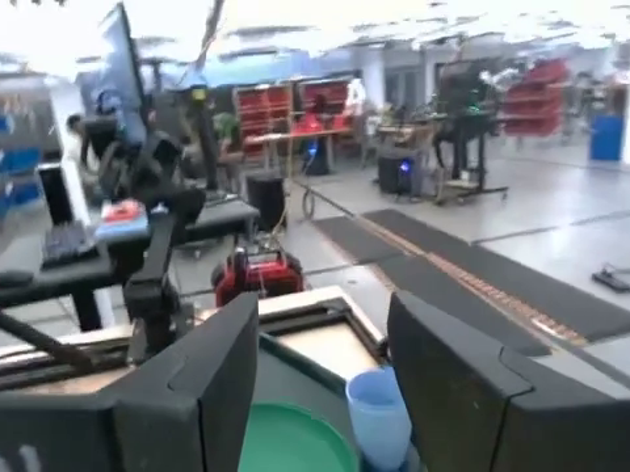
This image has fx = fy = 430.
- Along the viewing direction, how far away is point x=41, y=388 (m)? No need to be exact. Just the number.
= 0.71
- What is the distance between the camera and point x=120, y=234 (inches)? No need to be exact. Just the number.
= 43
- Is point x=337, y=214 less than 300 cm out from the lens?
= no
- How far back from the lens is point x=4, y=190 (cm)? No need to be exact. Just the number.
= 392
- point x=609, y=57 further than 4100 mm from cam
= yes
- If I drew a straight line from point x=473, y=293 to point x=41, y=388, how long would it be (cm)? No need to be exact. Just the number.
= 276
